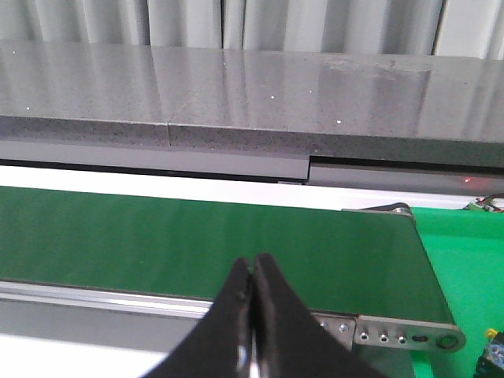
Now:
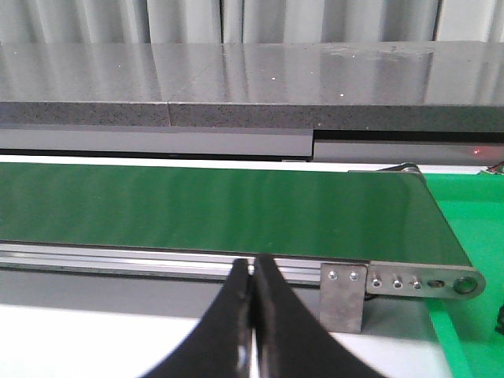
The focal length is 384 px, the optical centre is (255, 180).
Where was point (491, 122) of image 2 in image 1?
[482, 156]
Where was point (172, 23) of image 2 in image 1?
[173, 26]
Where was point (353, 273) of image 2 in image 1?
[342, 326]
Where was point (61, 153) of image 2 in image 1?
[61, 165]
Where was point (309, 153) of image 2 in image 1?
[305, 176]
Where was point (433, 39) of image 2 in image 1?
[432, 53]
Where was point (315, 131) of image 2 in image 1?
[311, 156]
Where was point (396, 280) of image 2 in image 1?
[383, 334]
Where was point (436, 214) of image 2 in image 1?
[423, 263]
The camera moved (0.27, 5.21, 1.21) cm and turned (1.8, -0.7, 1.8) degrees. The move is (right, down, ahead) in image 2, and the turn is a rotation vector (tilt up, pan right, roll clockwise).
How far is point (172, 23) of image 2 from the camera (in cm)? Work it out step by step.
In image 1: (173, 26)
Lens distortion: small
Corrected for the turn = (173, 26) rotated by (-1.8, 0.7, -1.8) degrees = (174, 43)
Parallax in y = 43 - 23 = 20 px
Pixels from centre = 43 - 180 = -137 px
Depth = (focal length * move down - pixels from centre * move ahead) / parallax = (384 * 5.21 - (-137) * 1.21) / 20 = (2000.64 - (-165.77)) / 20 = 2166.41 / 20 = 108.3 cm
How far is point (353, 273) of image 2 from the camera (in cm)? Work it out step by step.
In image 1: (342, 326)
Lens distortion: small
Corrected for the turn = (342, 326) rotated by (-1.8, 0.7, -1.8) degrees = (353, 337)
Parallax in y = 337 - 273 = 64 px
Pixels from centre = 337 - 180 = 157 px
Depth = (focal length * move down - pixels from centre * move ahead) / parallax = (384 * 5.21 - 157 * 1.21) / 64 = (2000.64 - 189.97) / 64 = 1810.67 / 64 = 28.3 cm
